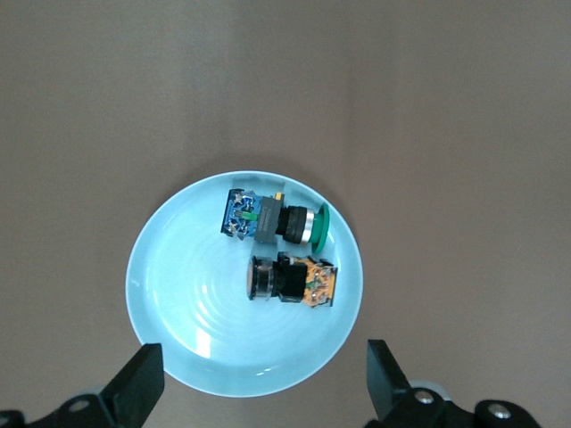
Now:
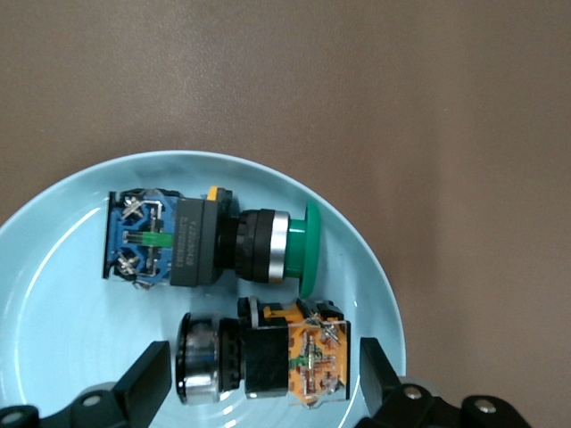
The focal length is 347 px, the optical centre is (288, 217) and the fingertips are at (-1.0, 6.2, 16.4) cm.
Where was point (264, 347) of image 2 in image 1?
[295, 275]
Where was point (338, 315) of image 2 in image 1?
[331, 264]
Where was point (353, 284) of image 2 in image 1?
[339, 250]
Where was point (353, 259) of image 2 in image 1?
[341, 237]
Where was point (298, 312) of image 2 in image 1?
[310, 261]
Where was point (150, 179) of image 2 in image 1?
[239, 182]
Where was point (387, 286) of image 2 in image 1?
[357, 253]
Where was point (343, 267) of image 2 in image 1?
[335, 241]
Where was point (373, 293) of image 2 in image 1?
[350, 255]
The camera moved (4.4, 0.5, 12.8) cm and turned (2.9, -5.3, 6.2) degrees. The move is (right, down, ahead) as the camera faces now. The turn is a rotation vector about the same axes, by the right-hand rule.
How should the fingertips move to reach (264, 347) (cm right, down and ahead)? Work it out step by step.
In image 1: (295, 275)
Lens distortion: small
Without the rotation = (295, 275) rotated by (-2.9, 5.3, -6.2) degrees = (335, 291)
Shift in x = 335 − 264 = 71 px
Pixels from centre = 335 − 288 = 47 px
Depth = (focal length × move right − pixels from centre × move ahead) ÷ shift = (347 × 4.4 − 47 × 12.8) ÷ 71 = (1526.8 − 601.6) ÷ 71 = 925.2 ÷ 71 = 13.0 cm
Right of the camera = (x − centre x) × depth ÷ focal length = (264 − 288) × 13.0 ÷ 347 = -0.9 cm
Down from the camera = (y − centre y) × depth ÷ focal length = (347 − 217) × 13.0 ÷ 347 = 4.9 cm
Offset = (right, down, depth) − fingertips = (-0.9, 4.9, 13.0) − (-1.0, 6.2, 16.4) = (0.1, -1.3, -3.4) cm
Between the fingers? maybe
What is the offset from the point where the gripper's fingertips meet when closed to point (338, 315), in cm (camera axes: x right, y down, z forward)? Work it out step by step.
In image 1: (331, 264)
Lens distortion: small
Without the rotation = (331, 264) rotated by (-2.9, 5.3, -6.2) degrees = (370, 276)
Shift in y = 276 − 315 = -39 px
Pixels from centre = 276 − 217 = 59 px
Depth = (focal length × move down − pixels from centre × move ahead) ÷ shift = (347 × 0.5 − 59 × 12.8) ÷ (-39) = (173.5 − 755.2) ÷ (-39) = -581.7 ÷ (-39) = 14.9 cm
Right of the camera = (x − centre x) × depth ÷ focal length = (338 − 288) × 14.9 ÷ 347 = 2.1 cm
Down from the camera = (y − centre y) × depth ÷ focal length = (315 − 217) × 14.9 ÷ 347 = 4.2 cm
Offset = (right, down, depth) − fingertips = (2.1, 4.2, 14.9) − (-1.0, 6.2, 16.4) = (3.1, -2.0, -1.5) cm
Between the fingers? no
